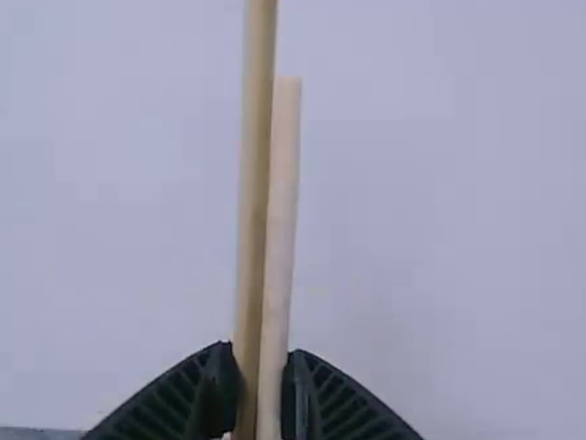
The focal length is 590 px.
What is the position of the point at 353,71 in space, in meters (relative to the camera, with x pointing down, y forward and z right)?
(-0.082, 0.333, 0.034)

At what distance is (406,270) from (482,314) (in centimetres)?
6.6

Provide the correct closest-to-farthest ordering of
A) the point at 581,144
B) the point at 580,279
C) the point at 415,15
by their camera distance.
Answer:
the point at 415,15, the point at 581,144, the point at 580,279

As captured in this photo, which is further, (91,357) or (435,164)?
(91,357)

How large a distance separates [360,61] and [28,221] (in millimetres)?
219

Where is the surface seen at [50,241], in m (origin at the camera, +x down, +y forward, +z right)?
(0.014, 0.369, -0.150)

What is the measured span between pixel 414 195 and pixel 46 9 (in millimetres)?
228

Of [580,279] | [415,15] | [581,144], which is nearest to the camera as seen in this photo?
[415,15]

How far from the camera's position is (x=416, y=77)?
33.6cm

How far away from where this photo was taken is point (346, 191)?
14.24 inches

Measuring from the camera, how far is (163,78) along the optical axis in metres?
0.331

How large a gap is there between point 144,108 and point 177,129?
0.069 feet

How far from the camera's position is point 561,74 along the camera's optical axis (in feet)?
1.111

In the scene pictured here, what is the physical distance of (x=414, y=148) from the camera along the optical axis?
0.352 metres

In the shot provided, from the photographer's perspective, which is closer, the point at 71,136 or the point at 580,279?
the point at 71,136

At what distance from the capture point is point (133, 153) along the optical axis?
0.348m

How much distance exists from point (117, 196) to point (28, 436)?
204mm

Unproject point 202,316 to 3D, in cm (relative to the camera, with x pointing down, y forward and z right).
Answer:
(6.5, 39.5, -6.1)

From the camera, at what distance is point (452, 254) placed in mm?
383

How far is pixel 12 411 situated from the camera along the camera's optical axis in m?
0.420

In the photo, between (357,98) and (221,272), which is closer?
(357,98)

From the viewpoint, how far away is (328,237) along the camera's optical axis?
1.226 ft

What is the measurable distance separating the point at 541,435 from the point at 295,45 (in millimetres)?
348
